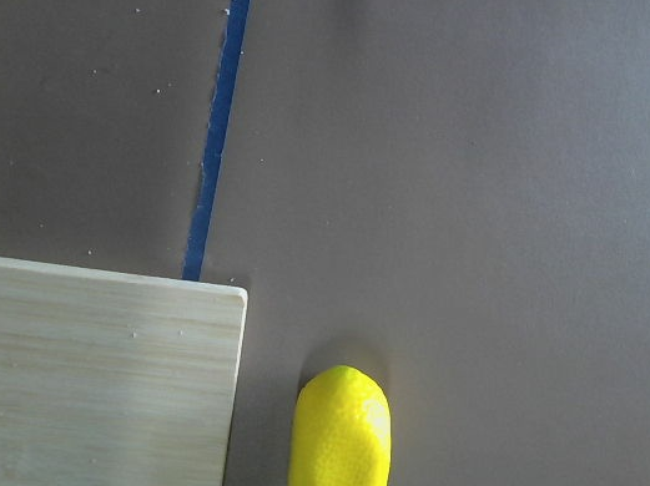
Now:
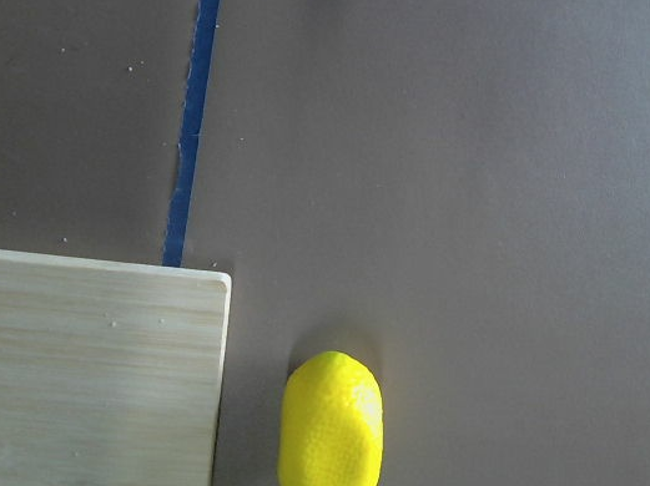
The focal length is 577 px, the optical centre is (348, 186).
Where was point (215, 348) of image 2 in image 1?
[231, 360]
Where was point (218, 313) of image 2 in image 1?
[235, 326]
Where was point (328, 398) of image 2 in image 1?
[340, 410]
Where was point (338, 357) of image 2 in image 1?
[349, 371]
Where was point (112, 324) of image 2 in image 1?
[133, 335]
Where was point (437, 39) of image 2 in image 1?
[449, 70]
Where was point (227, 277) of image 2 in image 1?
[244, 292]
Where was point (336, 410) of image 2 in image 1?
[347, 422]
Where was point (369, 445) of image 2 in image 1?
[378, 457]
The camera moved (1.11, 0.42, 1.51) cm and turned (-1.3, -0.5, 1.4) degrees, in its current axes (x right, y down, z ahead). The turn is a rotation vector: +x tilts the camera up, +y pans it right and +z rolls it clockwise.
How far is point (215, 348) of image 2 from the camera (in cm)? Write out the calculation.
Match in image 1: (231, 360)
Lens distortion: small
With the camera's turn undone = (231, 360) rotated by (1.3, 0.5, -1.4) degrees = (241, 348)
Shift in x = 241 - 215 = 26 px
Pixels from centre = 241 - 348 = -107 px
Depth = (focal length * move right - pixels from centre * move ahead) / shift = (577 * 1.11 - (-107) * 1.51) / 26 = (640.47 - (-161.57)) / 26 = 802.04 / 26 = 30.8 cm
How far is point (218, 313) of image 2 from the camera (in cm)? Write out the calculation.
Match in image 1: (235, 326)
Lens distortion: small
With the camera's turn undone = (235, 326) rotated by (1.3, 0.5, -1.4) degrees = (244, 315)
Shift in x = 244 - 218 = 26 px
Pixels from centre = 244 - 348 = -104 px
Depth = (focal length * move right - pixels from centre * move ahead) / shift = (577 * 1.11 - (-104) * 1.51) / 26 = (640.47 - (-157.04)) / 26 = 797.51 / 26 = 30.7 cm
